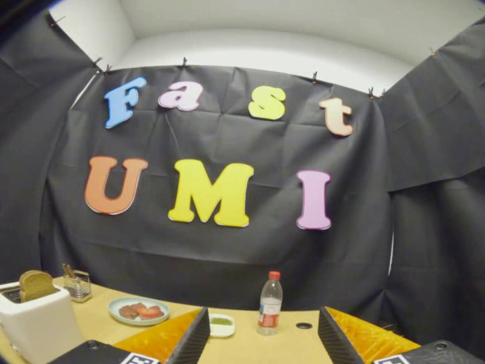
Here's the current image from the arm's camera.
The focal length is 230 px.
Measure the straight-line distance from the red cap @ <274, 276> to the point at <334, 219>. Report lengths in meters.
0.545 meters
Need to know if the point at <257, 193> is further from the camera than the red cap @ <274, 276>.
yes
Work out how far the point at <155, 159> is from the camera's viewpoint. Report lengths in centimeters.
101.6 centimeters
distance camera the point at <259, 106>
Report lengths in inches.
44.5 inches
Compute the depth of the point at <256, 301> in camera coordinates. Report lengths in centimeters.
85.4 centimeters
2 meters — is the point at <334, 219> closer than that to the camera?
yes
